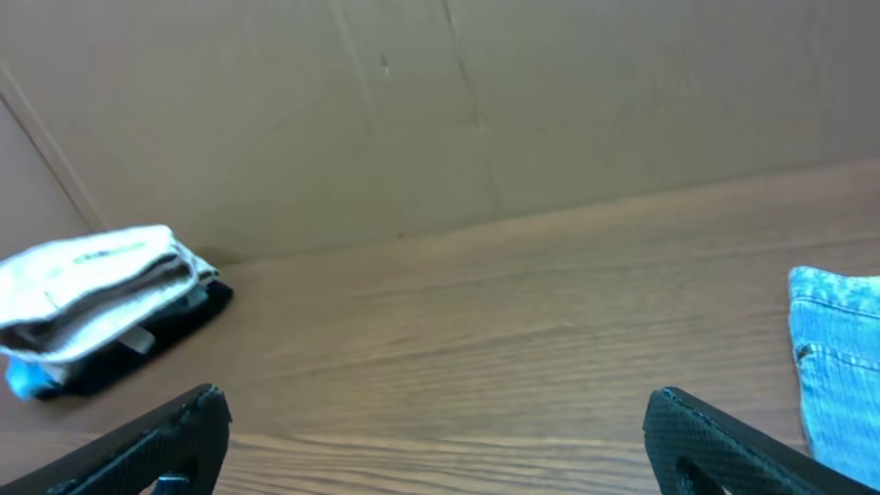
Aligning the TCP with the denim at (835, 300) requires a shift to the right.
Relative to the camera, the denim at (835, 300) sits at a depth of 31.6 cm.
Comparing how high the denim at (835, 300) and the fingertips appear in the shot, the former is higher.
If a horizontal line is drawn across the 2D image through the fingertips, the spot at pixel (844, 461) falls below it.
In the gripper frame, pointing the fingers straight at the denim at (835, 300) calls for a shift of 28.5 cm to the right and 9.6 cm down.
